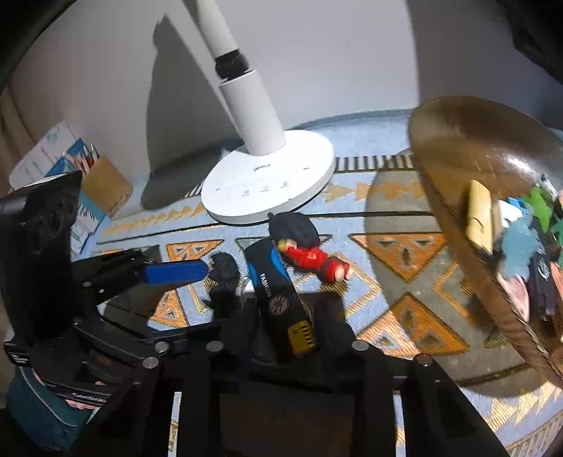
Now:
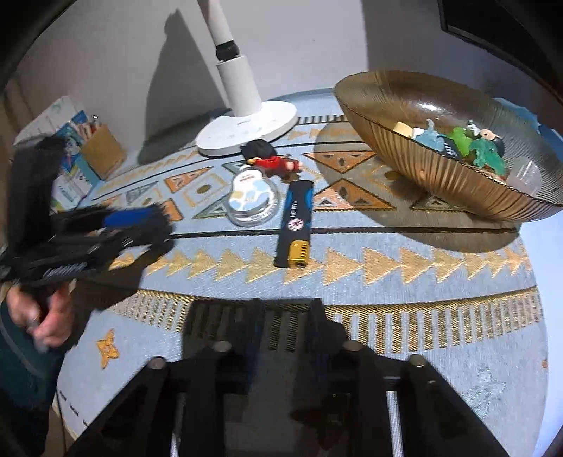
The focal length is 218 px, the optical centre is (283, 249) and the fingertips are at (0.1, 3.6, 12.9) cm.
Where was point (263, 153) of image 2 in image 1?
[300, 239]
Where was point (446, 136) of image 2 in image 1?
[532, 215]
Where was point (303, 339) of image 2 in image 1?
out of view
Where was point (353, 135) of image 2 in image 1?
[416, 199]
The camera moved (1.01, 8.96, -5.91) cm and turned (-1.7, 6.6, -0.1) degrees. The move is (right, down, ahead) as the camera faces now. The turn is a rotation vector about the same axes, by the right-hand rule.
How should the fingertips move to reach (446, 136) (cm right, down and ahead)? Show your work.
Same point in image 1: (532, 215)
Lens distortion: too large to triangulate
Estimated depth ≈ 17.5 cm
Right of the camera ≈ 19.0 cm
Down from the camera ≈ -13.2 cm
Offset = (right, down, depth) − fingertips = (19.0, -13.2, 17.5) − (0.1, 3.6, 12.9) = (18.9, -16.8, 4.6) cm
Would closing now pinch that exact spot? no
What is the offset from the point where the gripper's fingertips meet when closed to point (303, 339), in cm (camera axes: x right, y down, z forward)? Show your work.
Same point in image 1: out of view, so can't triangulate
Estimated depth ≈ 12.0 cm
Right of the camera ≈ 1.2 cm
Down from the camera ≈ 5.3 cm
Offset = (right, down, depth) − fingertips = (1.2, 5.3, 12.0) − (0.1, 3.6, 12.9) = (1.1, 1.7, -0.9) cm
Would closing now pinch that exact spot? maybe
